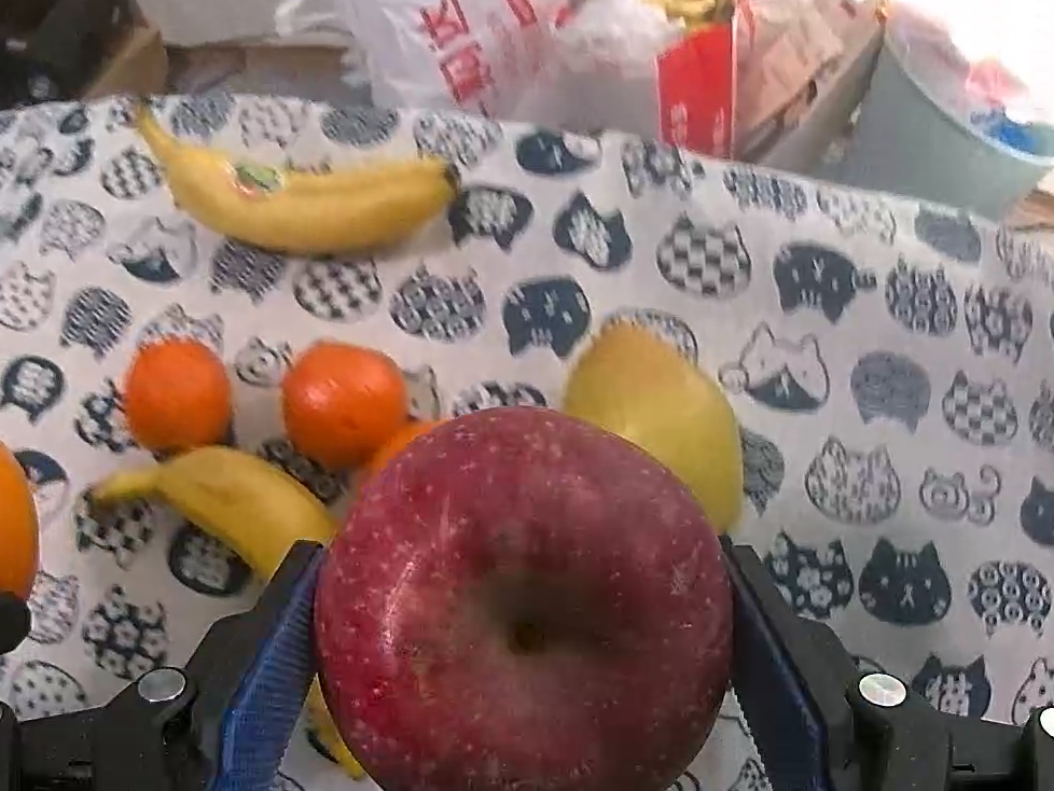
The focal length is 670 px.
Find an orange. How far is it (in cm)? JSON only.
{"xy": [175, 384], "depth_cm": 23.2}
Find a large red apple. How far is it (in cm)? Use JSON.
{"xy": [523, 593], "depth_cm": 8.8}
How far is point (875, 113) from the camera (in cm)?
59.6
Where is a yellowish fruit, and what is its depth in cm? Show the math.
Location: (630, 384)
Edges: (584, 353), (741, 474)
Size in pixels = sqrt((741 - 584)^2 + (474 - 353)^2) = 198 px
Real size ≈ 6.7 cm
Depth = focal length * real size / size in pixels = 670 * 6.7 / 198 = 22.7 cm
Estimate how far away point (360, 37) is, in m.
0.661
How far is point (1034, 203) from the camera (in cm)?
77.6
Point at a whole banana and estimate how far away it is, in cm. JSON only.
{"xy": [277, 208], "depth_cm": 26.9}
